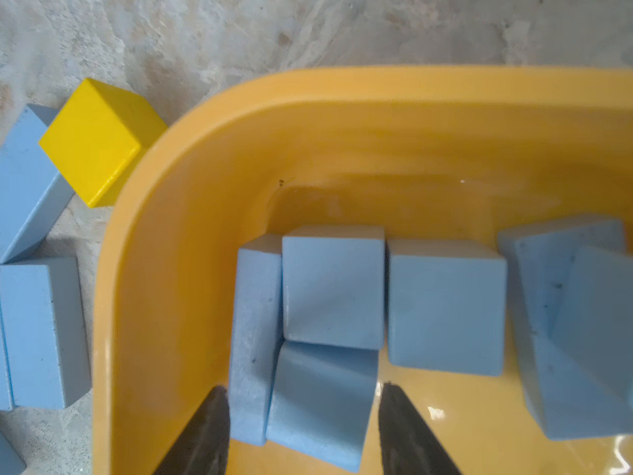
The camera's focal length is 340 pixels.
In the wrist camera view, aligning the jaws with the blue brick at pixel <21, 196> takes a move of 12.0 cm left and 2.6 cm up.
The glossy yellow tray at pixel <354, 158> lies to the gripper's right.
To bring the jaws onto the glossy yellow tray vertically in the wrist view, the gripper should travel 4.8 cm up.
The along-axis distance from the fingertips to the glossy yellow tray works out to 5.1 cm.
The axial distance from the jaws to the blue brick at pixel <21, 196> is 6.7 cm.
